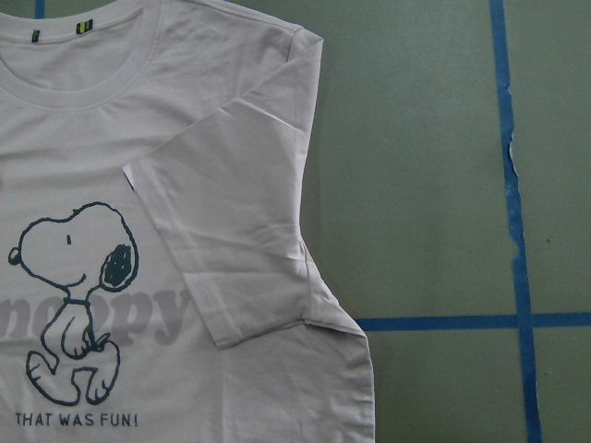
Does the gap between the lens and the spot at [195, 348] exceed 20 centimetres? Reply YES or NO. YES
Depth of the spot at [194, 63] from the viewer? The camera is 36.9 centimetres from the spot at [194, 63].
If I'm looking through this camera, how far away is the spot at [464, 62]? Approximately 33.4 centimetres.
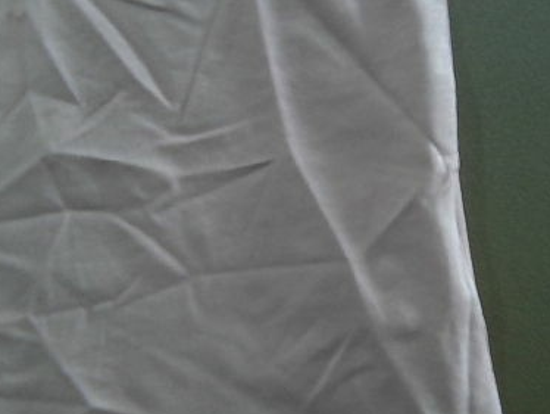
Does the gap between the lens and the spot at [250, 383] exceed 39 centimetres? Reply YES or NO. NO
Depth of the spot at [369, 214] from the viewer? The camera is 17.0 centimetres from the spot at [369, 214].
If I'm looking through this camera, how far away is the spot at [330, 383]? Approximately 16.9 centimetres.
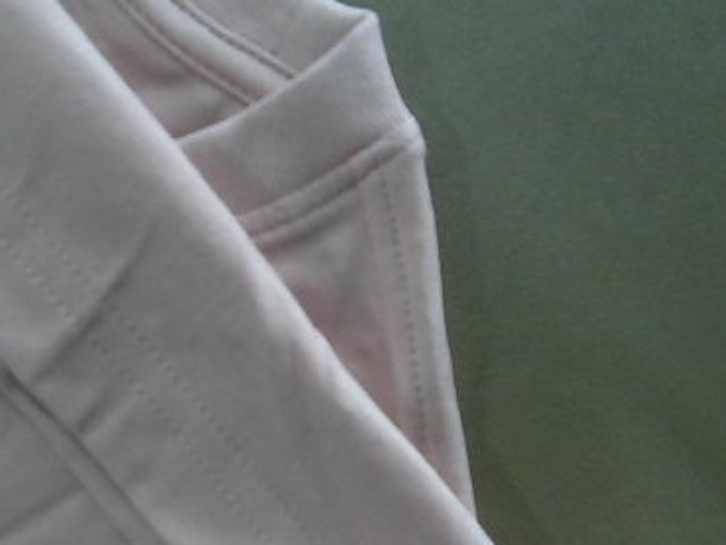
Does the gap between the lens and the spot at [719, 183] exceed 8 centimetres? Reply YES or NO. YES
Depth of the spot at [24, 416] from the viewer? The camera is 15.3 centimetres from the spot at [24, 416].
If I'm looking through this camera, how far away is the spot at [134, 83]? Approximately 16.1 centimetres.
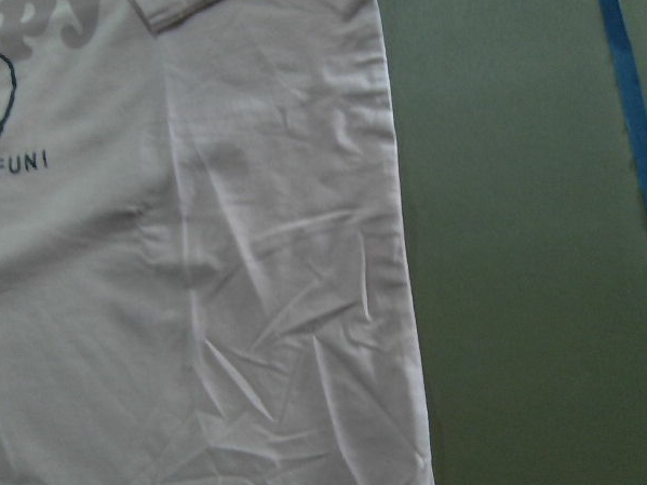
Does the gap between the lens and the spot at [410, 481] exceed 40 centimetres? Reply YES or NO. NO
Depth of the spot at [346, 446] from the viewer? The camera is 23.9 centimetres from the spot at [346, 446].
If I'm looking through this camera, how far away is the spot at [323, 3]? Approximately 25.8 centimetres.
